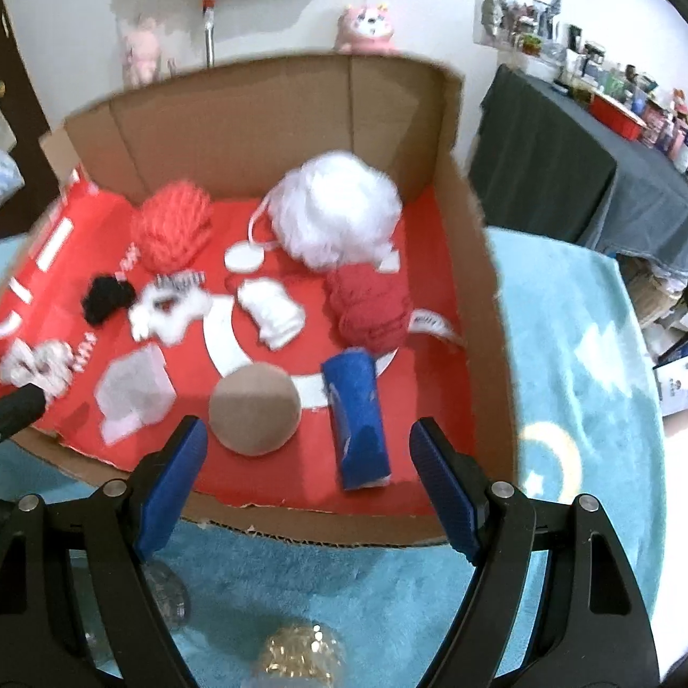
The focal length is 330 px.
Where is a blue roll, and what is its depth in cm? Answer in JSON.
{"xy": [357, 422], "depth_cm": 16.1}
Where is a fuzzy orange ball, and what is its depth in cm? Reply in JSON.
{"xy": [173, 227], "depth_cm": 22.2}
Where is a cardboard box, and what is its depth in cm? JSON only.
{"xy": [475, 294], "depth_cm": 15.3}
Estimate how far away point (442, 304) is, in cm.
19.3
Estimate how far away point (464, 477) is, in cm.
7.5
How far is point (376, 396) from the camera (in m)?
0.17
